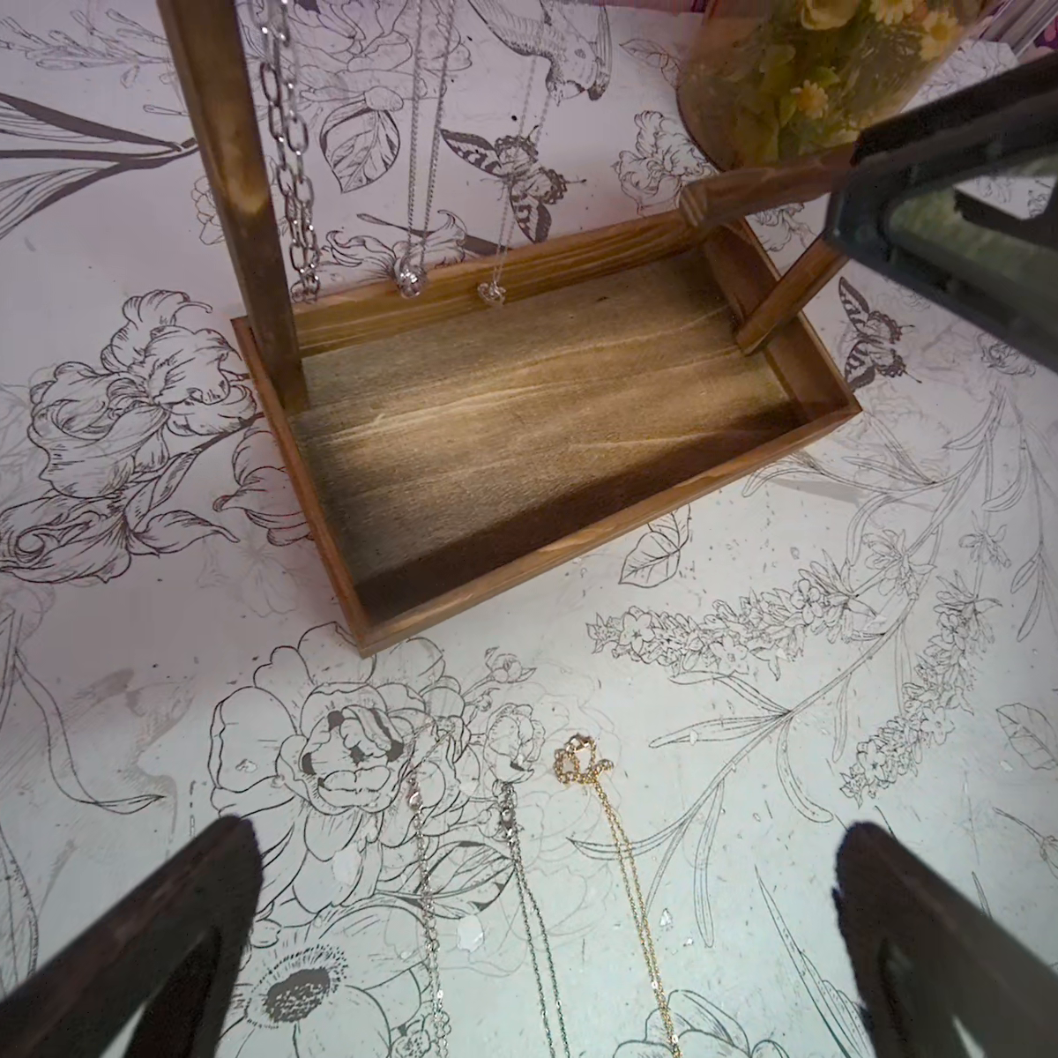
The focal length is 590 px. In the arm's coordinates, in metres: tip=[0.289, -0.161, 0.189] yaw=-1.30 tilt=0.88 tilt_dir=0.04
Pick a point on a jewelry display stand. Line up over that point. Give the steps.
Jewelry display stand: at (486, 438)
Spot straight below the gripper: (440, 803)
Error right in the image ≈ 0.013 m
Error up in the image ≈ 0.165 m
Image right, in the arm's axes = (cos(yaw), sin(yaw)) = (cos(-1.30), sin(-1.30)) = (0.267, -0.964)
Image up, in the arm's axes = (-sin(yaw), cos(yaw)) = (0.964, 0.267)
Move = error right × image right + error up × image up = 0.013 × (0.267, -0.964) + 0.165 × (0.964, 0.267) = (0.163, 0.032) m
Target = tip + move = (0.289, -0.161) + (0.163, 0.032) = (0.452, -0.129) m
Length of the move = √(0.163² + 0.032²) = 0.166 m
Lined up to begin with (within 0.02 m)? 0.166 ≥ 0.02, so no
